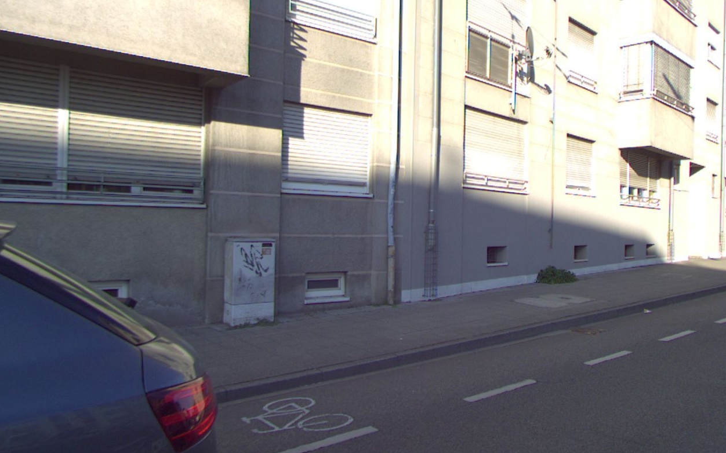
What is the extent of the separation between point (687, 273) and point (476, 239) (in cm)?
691

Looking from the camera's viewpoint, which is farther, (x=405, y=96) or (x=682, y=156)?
(x=682, y=156)

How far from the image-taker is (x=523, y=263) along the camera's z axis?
12.1m

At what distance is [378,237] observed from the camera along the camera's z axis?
9.37 meters

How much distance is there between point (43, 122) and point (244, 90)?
247 cm

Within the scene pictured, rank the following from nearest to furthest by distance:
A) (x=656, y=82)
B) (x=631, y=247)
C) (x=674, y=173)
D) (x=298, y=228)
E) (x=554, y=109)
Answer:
1. (x=298, y=228)
2. (x=554, y=109)
3. (x=656, y=82)
4. (x=631, y=247)
5. (x=674, y=173)

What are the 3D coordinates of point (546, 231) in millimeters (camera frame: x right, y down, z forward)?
(4129, 105, 12751)

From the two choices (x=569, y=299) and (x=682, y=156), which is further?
(x=682, y=156)

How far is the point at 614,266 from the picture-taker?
49.5 feet

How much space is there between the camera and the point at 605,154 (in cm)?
1469

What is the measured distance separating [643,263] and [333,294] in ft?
36.8

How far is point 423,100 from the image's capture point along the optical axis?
32.3 ft

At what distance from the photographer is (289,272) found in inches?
336

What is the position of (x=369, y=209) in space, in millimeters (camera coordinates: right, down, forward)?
(110, -266, 9308)

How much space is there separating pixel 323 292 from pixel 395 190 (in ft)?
6.51

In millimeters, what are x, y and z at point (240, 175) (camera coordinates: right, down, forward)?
(-1677, -673, 8001)

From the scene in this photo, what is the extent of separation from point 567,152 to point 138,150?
31.7 ft

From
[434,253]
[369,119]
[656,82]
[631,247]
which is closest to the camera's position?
[369,119]

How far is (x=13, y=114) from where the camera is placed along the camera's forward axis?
6682mm

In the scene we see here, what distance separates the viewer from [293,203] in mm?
8532

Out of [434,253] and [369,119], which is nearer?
[369,119]

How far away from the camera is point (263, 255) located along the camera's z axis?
7.87 m

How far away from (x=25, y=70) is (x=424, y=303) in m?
6.22
